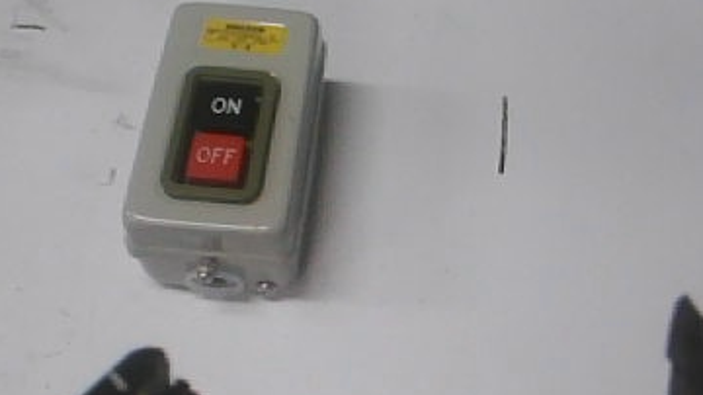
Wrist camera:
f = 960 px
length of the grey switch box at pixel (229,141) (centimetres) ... 10.5
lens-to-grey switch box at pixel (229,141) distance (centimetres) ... 32.4
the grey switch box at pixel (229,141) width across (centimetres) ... 6.1
